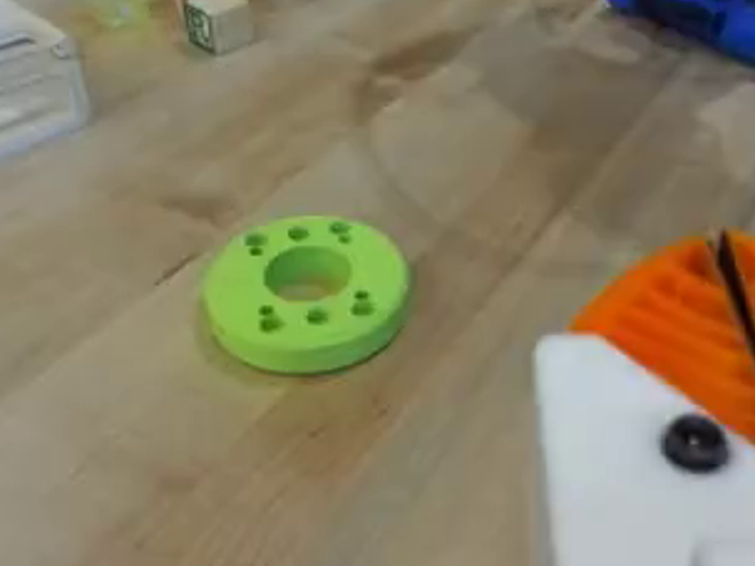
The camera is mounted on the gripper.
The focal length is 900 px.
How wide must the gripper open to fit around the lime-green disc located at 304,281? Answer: 0.086 m
